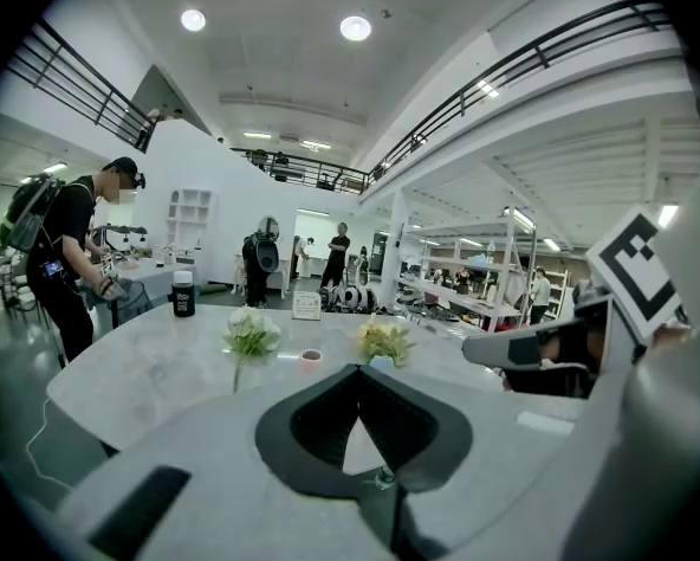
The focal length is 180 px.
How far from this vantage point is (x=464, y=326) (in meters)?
2.058

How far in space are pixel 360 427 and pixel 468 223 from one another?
2114mm

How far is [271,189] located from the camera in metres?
3.284

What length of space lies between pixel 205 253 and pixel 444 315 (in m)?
4.223

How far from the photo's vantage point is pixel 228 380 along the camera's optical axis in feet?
1.050

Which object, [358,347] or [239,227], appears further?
[239,227]

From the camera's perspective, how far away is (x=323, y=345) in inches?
21.88

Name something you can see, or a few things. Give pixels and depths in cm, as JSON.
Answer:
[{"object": "yellow flower", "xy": [383, 339], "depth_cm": 50.9}, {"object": "white flower", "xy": [252, 330], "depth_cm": 41.4}]

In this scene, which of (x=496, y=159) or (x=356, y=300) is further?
(x=356, y=300)

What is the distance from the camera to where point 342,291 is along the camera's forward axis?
3.227 m

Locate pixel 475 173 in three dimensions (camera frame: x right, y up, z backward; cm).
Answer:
(187.2, 160.5, -207.0)

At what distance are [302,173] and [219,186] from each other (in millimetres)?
2523

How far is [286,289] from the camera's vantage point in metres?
3.551

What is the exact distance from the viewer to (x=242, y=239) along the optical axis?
316.9cm

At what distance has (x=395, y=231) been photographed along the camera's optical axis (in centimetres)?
310.3

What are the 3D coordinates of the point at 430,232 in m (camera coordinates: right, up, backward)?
(1.284, 0.763, -2.622)

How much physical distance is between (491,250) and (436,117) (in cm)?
279.1
